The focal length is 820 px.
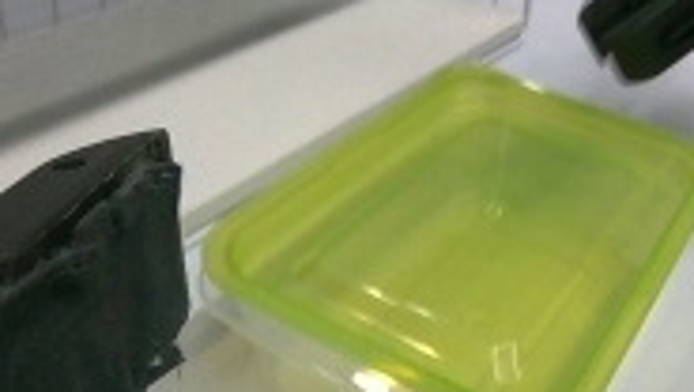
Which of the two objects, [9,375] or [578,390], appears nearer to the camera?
[9,375]

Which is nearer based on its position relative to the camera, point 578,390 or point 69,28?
point 578,390

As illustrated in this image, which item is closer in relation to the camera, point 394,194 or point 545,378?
point 545,378

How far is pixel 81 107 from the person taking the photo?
0.35m

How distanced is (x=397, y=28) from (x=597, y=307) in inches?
7.93

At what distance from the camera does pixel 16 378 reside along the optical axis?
6.8cm

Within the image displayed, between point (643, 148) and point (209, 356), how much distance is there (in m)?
0.16

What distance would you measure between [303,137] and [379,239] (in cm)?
6.1

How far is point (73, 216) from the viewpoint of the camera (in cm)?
7.7

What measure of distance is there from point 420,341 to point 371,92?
13.9 centimetres

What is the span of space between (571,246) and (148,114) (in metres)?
0.18

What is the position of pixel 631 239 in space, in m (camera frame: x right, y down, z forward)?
(0.104, 0.016, 0.290)

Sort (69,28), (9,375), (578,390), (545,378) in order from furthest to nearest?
(69,28) → (545,378) → (578,390) → (9,375)

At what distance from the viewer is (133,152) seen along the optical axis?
0.09m

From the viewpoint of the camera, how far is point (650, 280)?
0.21m

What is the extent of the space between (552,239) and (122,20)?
0.24m

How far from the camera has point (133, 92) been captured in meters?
0.36

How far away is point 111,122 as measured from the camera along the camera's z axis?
342mm

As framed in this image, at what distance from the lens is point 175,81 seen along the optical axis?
0.37m

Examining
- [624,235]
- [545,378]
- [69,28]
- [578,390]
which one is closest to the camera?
[578,390]

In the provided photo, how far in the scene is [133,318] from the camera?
0.274ft

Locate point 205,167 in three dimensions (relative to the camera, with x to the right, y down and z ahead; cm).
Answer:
(-5.0, -1.1, 31.7)

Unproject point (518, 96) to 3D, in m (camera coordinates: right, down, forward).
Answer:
(0.064, -0.037, 0.299)
